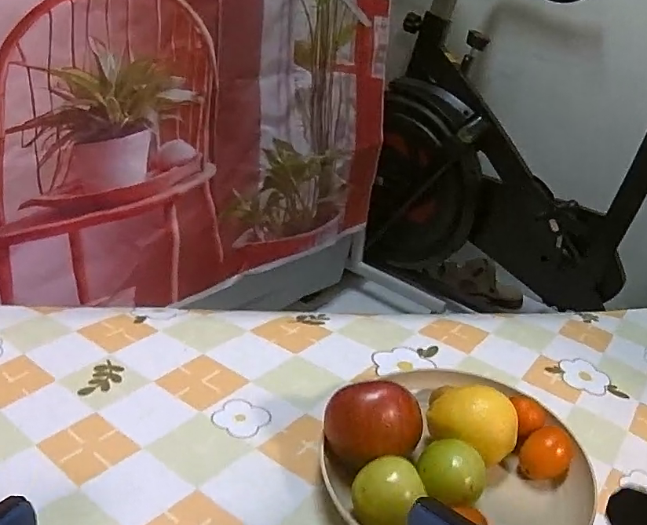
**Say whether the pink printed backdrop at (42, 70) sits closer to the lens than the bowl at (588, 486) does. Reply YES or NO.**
NO

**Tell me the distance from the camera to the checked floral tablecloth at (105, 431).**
395 mm

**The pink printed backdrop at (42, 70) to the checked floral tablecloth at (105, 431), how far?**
570 mm

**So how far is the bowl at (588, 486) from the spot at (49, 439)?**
389 mm

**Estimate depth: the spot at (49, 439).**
378 mm

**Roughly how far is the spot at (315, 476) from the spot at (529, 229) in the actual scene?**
1106 mm

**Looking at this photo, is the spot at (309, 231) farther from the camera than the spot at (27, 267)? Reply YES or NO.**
YES

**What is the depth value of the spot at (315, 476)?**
380 mm

